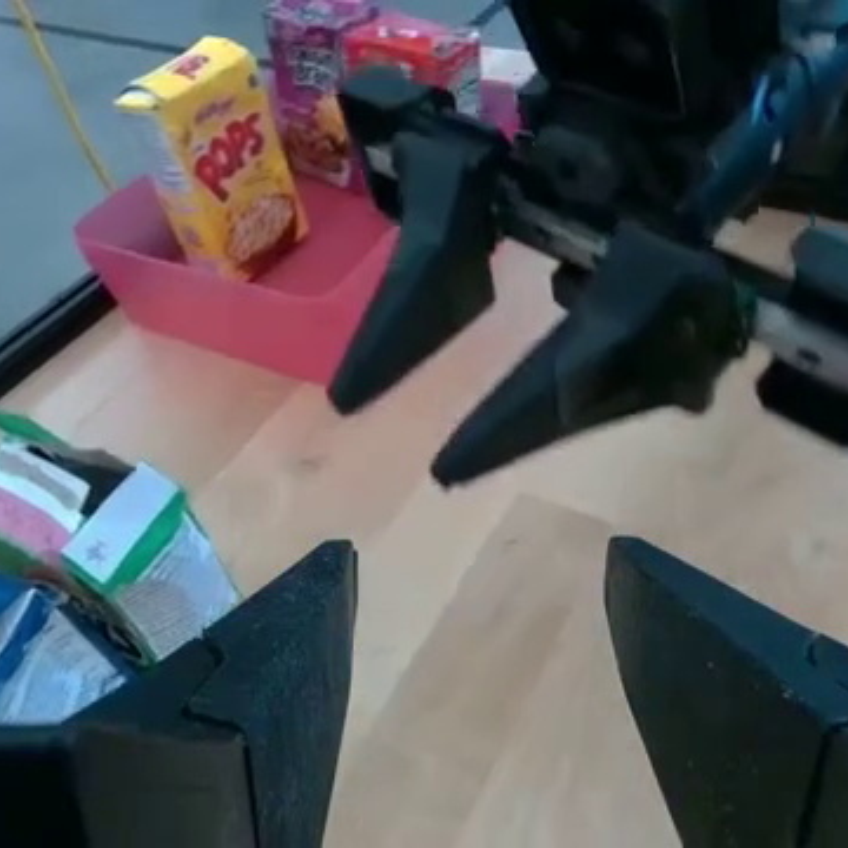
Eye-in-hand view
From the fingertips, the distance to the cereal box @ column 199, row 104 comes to 37.9 centimetres.
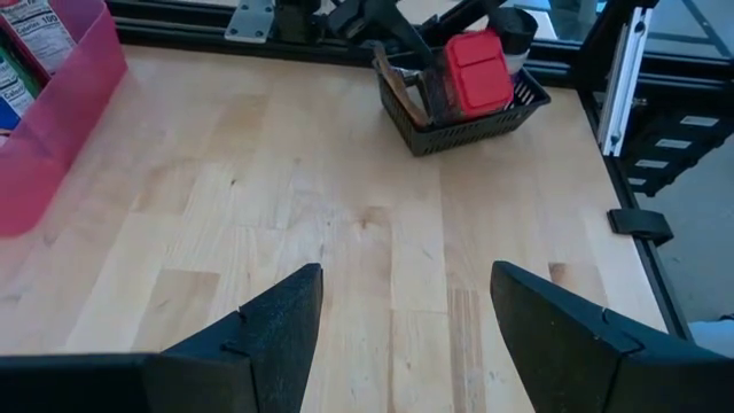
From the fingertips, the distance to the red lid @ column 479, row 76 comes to 26.4 centimetres.
